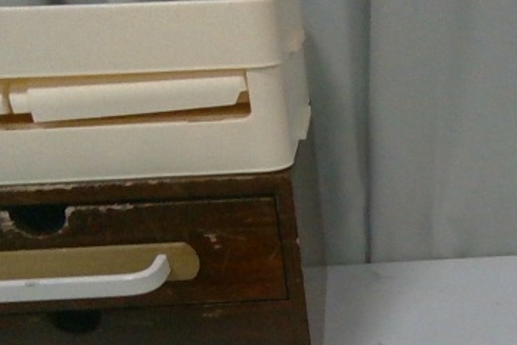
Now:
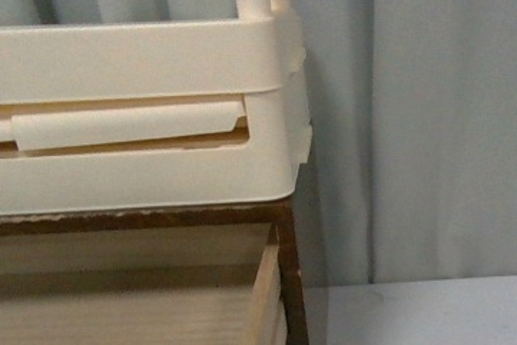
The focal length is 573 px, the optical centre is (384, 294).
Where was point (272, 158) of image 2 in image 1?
[273, 130]
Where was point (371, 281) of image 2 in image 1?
[368, 260]
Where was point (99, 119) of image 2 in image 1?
[110, 92]
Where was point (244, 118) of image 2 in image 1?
[246, 92]
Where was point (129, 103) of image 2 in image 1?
[138, 78]
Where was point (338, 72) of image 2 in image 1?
[336, 56]
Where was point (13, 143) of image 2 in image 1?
[28, 115]
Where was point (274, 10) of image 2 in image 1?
out of view
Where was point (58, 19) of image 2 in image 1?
[66, 4]
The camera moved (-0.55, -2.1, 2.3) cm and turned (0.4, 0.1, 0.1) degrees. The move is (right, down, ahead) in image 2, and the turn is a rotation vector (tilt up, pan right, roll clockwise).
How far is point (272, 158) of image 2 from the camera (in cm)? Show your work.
In image 1: (273, 130)
Lens distortion: small
Corrected for the turn = (273, 130) rotated by (-0.4, -0.1, -0.1) degrees = (272, 134)
Disparity in y = 134 - 158 = -24 px
Pixels from centre = 134 - 294 = -160 px
Depth = (focal length * move down - pixels from centre * move ahead) / disparity = (573 * (-2.1) - (-160) * 2.3) / (-24) = (-1203.3 - (-368)) / (-24) = -835.3 / (-24) = 34.8 cm
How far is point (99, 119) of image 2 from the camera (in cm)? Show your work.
In image 1: (110, 92)
Lens distortion: small
Corrected for the turn = (110, 92) rotated by (-0.4, -0.1, -0.1) degrees = (109, 97)
Disparity in y = 97 - 119 = -22 px
Pixels from centre = 97 - 294 = -197 px
Depth = (focal length * move down - pixels from centre * move ahead) / disparity = (573 * (-2.1) - (-197) * 2.3) / (-22) = (-1203.3 - (-453.1)) / (-22) = -750.2 / (-22) = 34.1 cm
